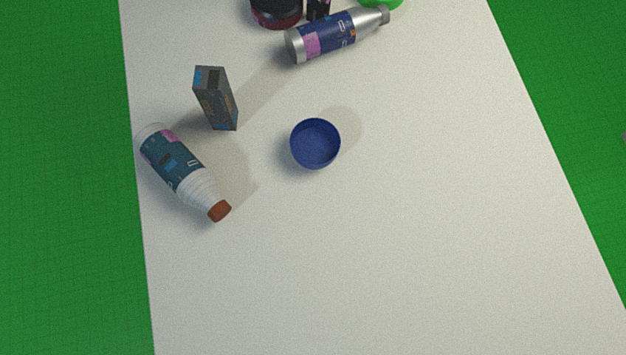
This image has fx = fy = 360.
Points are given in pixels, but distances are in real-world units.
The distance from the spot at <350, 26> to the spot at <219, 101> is 0.234m.
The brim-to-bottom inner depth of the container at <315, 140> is 0.025m.
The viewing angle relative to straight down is 17 degrees.
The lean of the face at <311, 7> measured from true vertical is 0 degrees.
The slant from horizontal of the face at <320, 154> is 0 degrees.
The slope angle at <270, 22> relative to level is 90 degrees.
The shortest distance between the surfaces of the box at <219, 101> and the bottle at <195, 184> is 0.046m.
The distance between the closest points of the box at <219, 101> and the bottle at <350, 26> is 0.113m.
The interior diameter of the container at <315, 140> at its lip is 0.069m.
